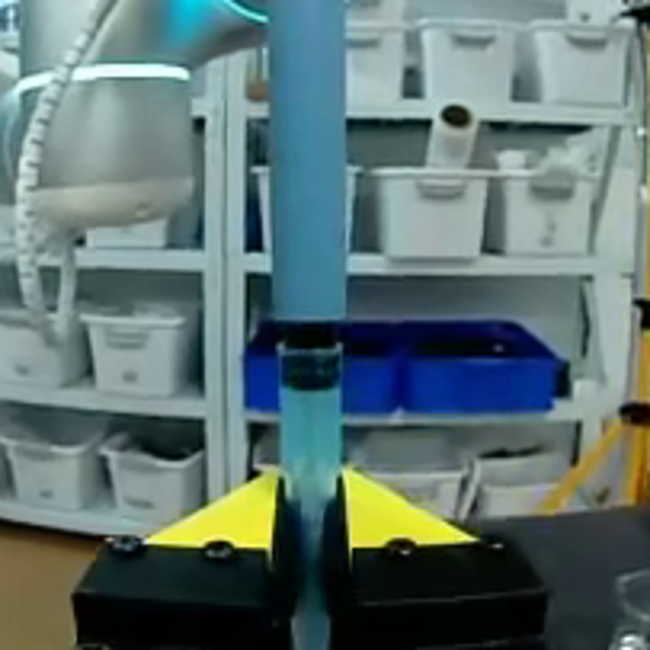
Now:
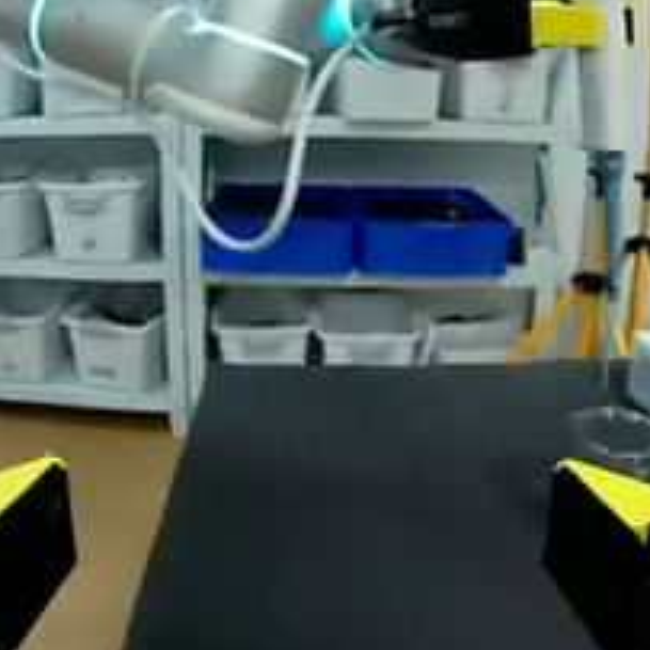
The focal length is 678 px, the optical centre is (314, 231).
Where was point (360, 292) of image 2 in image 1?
[405, 430]
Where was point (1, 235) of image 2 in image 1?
[42, 364]
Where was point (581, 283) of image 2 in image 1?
[628, 414]
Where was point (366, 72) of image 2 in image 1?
[409, 208]
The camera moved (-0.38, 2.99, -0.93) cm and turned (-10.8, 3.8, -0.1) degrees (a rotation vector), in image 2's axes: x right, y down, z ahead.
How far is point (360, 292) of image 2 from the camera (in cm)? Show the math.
In image 1: (405, 430)
Lens distortion: too large to triangulate
Depth ≈ 214.4 cm
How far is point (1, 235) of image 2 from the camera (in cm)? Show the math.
In image 1: (42, 364)
Lens distortion: too large to triangulate
Depth ≈ 185.9 cm
